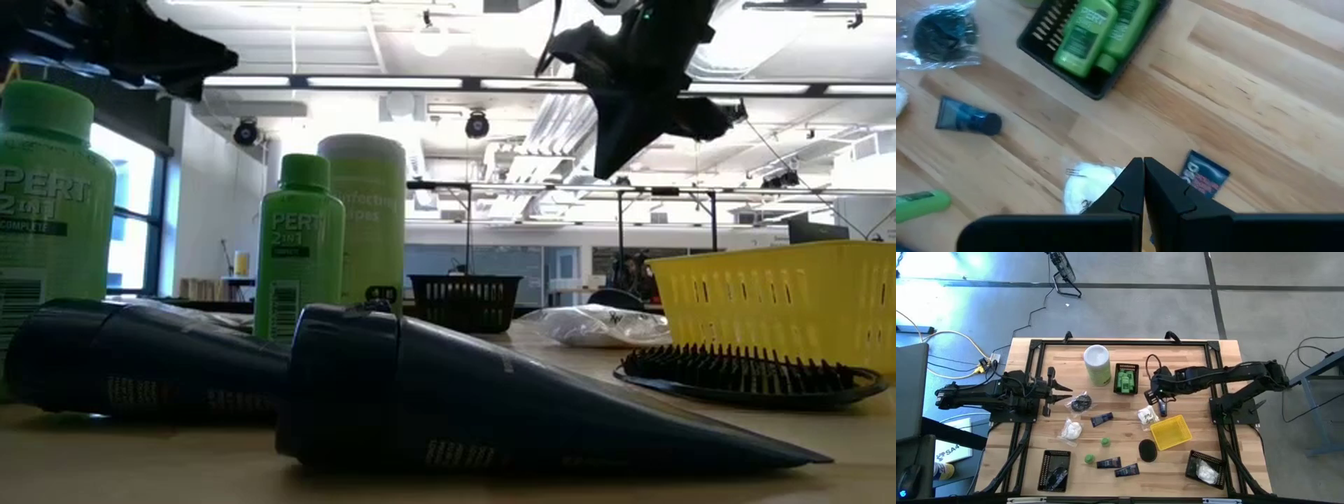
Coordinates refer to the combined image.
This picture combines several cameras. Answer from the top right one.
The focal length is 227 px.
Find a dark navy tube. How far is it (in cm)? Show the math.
Pixel: (1202, 174)
Edge pixels: (1185, 163), (1221, 186)
Size in the image = √((1221 − 1185)² + (186 − 163)²) = 43 px
True size ≈ 4.3 cm
Distance from the camera = focal length × true size ÷ size in the image = 227 × 4.3 ÷ 43 = 22.7 cm
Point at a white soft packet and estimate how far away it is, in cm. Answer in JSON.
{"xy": [1091, 185], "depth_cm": 23.4}
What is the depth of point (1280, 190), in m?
0.227
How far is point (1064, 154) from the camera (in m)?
0.268
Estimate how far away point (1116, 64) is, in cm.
23.9
